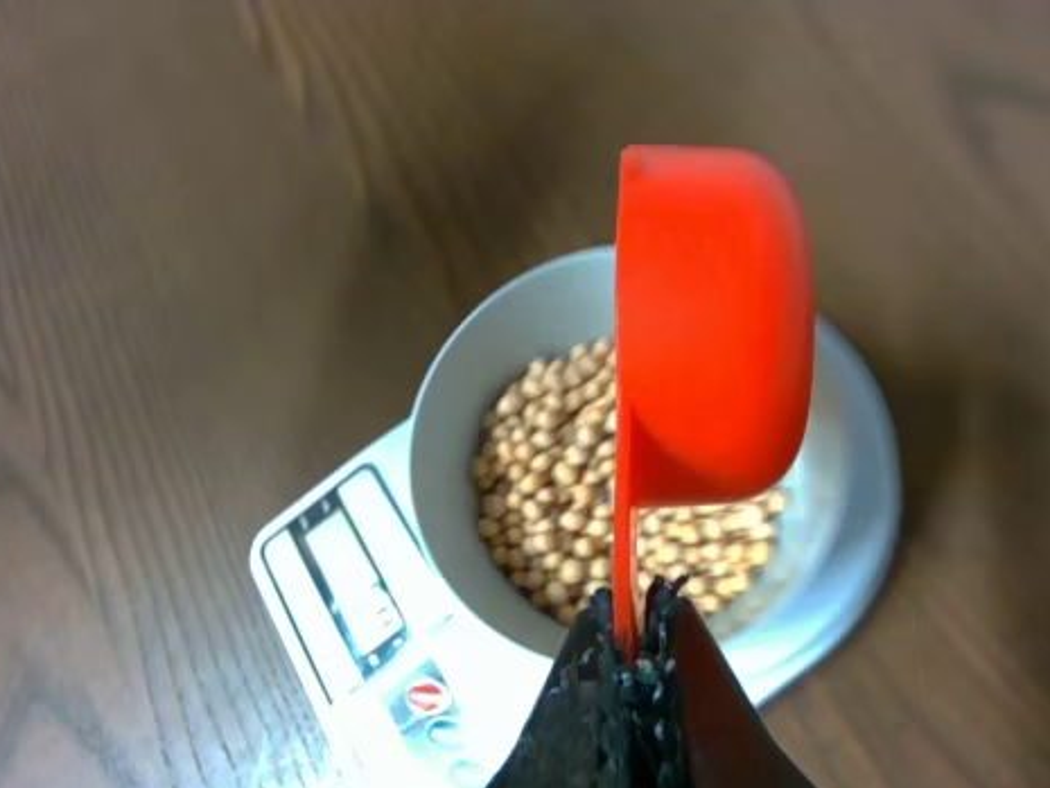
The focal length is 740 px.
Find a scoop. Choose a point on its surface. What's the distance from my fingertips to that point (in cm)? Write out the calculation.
Where the fingertips would meet: at (614, 672), depth: about 9.5 cm
Scoop: at (716, 281), depth: about 10.4 cm
Ahead = object depth - fingertip depth = 10.4 - 9.5 = 0.9 cm
Right of the fingertips: about 1.4 cm
Down from the fingertips: about -5.2 cm
Total distance = sqrt(ahead^2 + right^2 + down^2) = sqrt(0.9^2 + 1.4^2 + (-5.2)^2) = 5.5 cm
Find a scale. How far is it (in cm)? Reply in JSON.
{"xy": [421, 680], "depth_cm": 24.8}
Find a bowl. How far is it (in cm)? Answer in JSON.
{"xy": [545, 314], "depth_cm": 23.3}
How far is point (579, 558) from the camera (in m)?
0.221
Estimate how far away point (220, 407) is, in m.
0.320
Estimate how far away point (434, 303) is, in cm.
32.4
